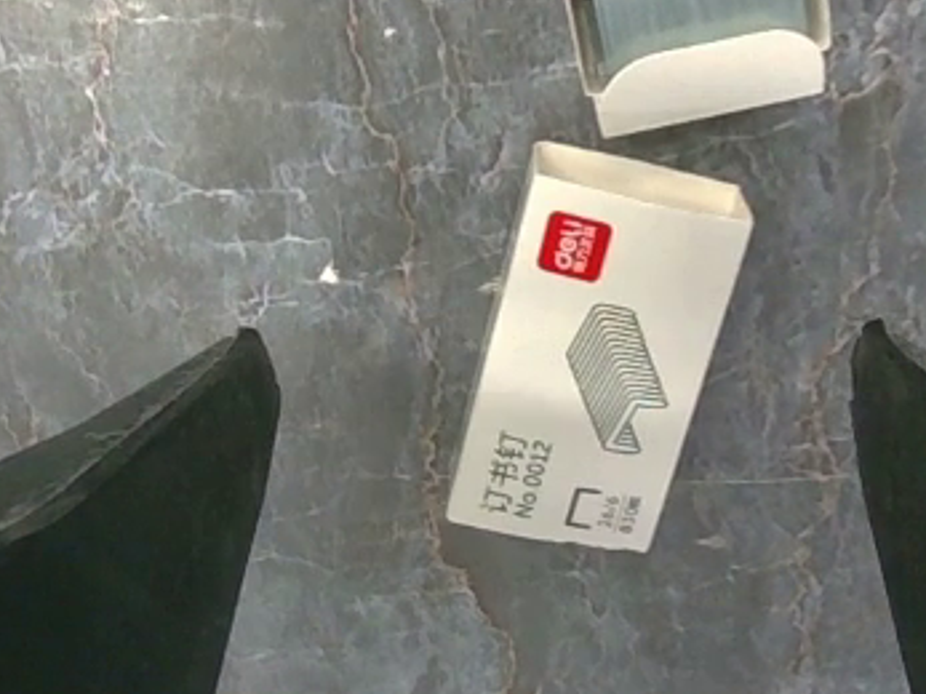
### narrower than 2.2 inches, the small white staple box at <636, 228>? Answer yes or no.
Yes

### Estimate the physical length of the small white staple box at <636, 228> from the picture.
Approximately 2.2 inches

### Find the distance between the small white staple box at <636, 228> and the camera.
Approximately 5.9 inches

